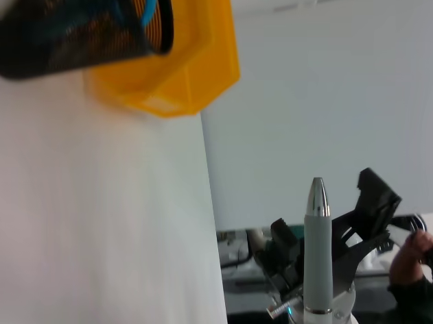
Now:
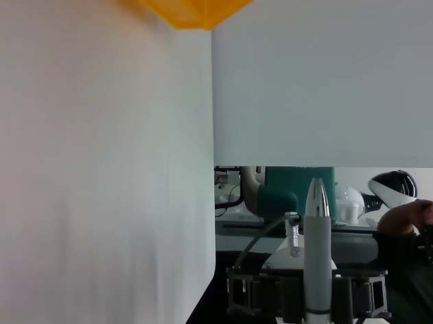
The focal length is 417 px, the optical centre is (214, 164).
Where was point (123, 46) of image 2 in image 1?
[114, 143]
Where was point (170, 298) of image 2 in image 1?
out of view
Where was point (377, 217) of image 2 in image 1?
[389, 258]
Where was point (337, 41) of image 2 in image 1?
[320, 102]
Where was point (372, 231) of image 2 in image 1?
[385, 273]
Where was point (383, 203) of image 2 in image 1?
[394, 244]
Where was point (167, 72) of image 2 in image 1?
[159, 154]
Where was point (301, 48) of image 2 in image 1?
[286, 112]
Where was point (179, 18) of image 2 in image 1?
[165, 110]
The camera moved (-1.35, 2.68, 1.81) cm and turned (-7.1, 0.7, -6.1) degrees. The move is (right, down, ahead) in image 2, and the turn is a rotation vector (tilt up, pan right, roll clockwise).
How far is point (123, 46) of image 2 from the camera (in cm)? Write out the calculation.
In image 1: (114, 143)
Lens distortion: small
Corrected for the turn = (114, 143) rotated by (7.1, -0.7, 6.1) degrees = (113, 79)
Shift in y = 79 − 46 = 33 px
Pixels from centre = 79 − 164 = -85 px
Depth = (focal length × move down − pixels from centre × move ahead) / shift = (417 × 2.68 − (-85) × 1.81) / 33 = (1117.56 − (-153.85)) / 33 = 1271.41 / 33 = 38.5 cm
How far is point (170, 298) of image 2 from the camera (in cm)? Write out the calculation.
In image 1: out of view, so can't triangulate
Estimated depth ≈ 52.1 cm
